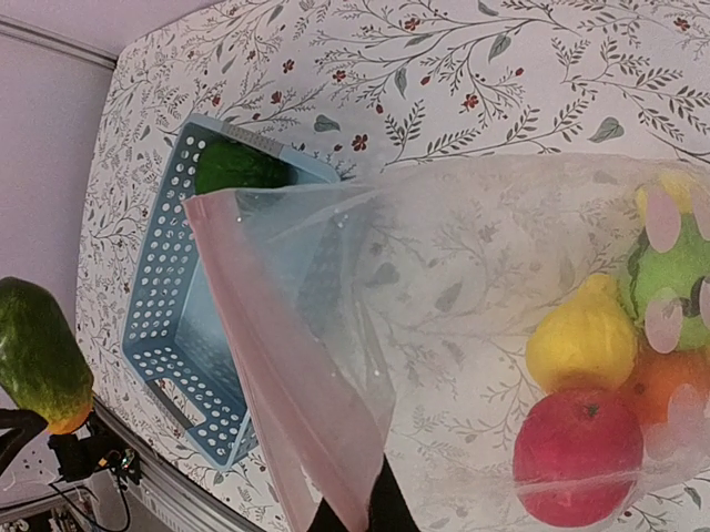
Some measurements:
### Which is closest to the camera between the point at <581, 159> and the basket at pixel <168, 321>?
the point at <581, 159>

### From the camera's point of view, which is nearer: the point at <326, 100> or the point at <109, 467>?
the point at <326, 100>

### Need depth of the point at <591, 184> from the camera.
about 25 cm

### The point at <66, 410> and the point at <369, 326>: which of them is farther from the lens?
the point at <369, 326>

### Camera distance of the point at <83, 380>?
about 16 cm

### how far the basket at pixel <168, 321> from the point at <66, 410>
about 30 cm

